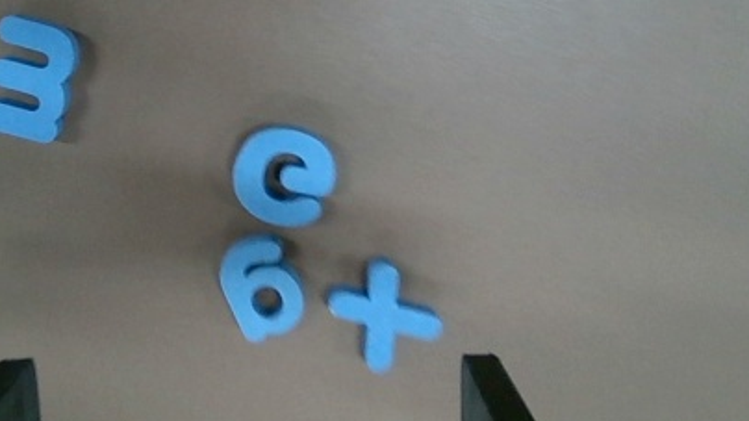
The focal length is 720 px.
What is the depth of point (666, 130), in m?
0.233
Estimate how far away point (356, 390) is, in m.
0.252
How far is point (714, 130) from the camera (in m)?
0.233
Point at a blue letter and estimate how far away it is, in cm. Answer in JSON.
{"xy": [41, 80], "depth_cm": 22.2}
